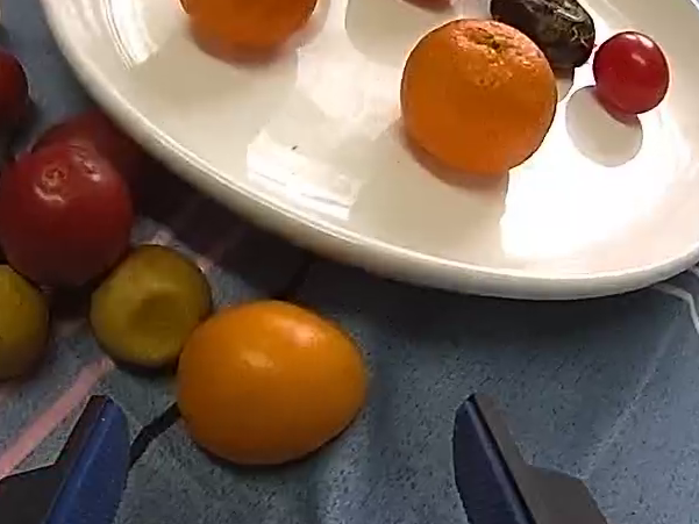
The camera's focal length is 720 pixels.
For a two-finger grasp, how wide is the smooth orange oval fruit located at [268, 379], in mm?

39

If you measured from the camera, would the white plate located at [300, 143] or the smooth orange oval fruit located at [268, 379] be closer?

smooth orange oval fruit

